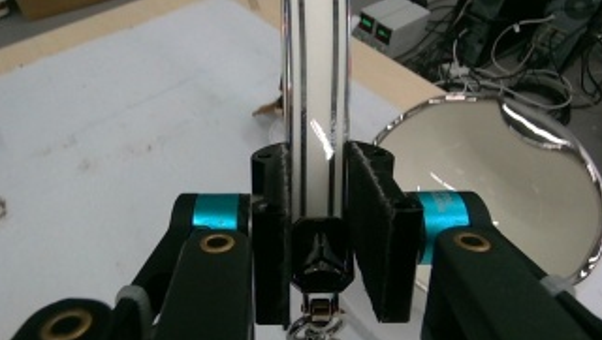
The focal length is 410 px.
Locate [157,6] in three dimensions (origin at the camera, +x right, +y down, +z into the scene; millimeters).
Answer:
(-198, -225, 545)

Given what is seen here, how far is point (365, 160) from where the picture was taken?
9.5cm

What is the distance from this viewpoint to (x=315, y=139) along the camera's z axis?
0.103 m

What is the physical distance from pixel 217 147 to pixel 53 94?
185 mm

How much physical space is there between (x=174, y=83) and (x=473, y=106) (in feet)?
0.946

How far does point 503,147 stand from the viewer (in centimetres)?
25.0

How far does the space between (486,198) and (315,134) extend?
0.694 feet

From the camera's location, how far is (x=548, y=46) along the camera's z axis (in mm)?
1465

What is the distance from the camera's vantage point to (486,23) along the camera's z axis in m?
1.420

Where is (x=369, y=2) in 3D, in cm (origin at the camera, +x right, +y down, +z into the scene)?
(30.8, -75.7, 185.2)

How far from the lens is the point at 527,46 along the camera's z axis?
4.938ft

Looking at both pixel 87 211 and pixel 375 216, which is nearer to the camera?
pixel 375 216

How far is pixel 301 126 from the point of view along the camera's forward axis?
0.103 m

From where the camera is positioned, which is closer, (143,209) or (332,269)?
(332,269)

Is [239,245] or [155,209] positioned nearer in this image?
[239,245]

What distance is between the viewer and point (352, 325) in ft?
0.868

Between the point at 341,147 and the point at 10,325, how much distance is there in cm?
26.6

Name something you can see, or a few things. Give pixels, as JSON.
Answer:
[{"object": "round mirror", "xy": [499, 171]}]
